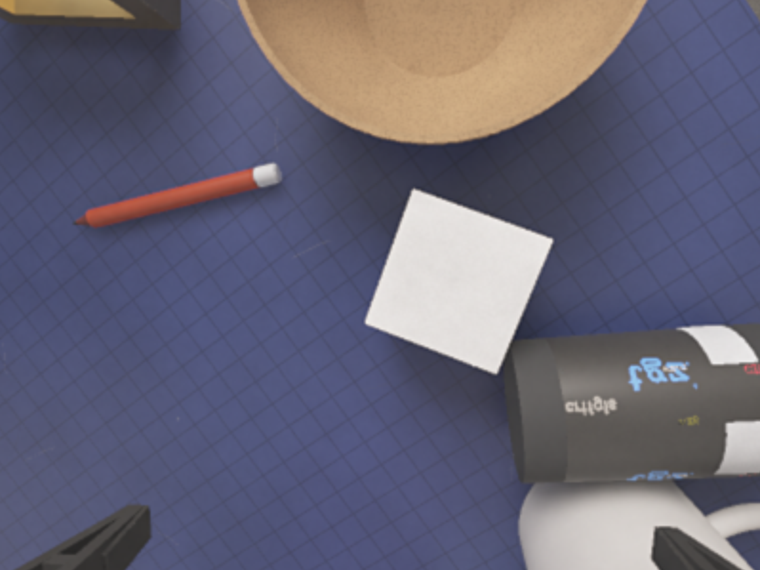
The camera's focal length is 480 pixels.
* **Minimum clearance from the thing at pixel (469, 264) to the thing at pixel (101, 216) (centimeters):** 6 centimeters
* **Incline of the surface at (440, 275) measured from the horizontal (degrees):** 0°
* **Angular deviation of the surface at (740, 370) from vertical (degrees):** 50°
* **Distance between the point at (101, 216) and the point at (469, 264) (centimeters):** 18 centimeters
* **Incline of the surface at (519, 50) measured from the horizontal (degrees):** 45°
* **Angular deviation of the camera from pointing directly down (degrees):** 10°
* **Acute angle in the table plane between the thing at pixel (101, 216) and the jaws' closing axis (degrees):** 13°
